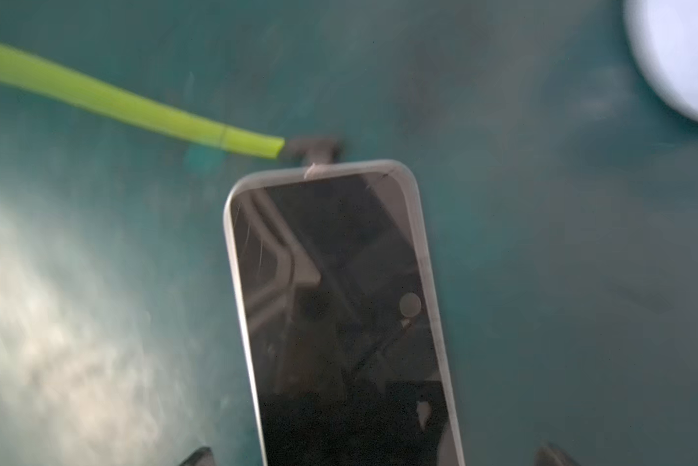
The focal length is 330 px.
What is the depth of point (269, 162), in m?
0.141
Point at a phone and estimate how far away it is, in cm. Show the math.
Position in the image: (323, 229)
Edge pixels: (252, 391), (446, 359)
Apparent size = √((446 - 252)² + (391 - 359)²) = 197 px
Physical size ≈ 8.4 cm
Depth = focal length × physical size / apparent size = 330 × 8.4 / 197 = 14.1 cm
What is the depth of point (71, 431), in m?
0.118
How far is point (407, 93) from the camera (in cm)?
15.6
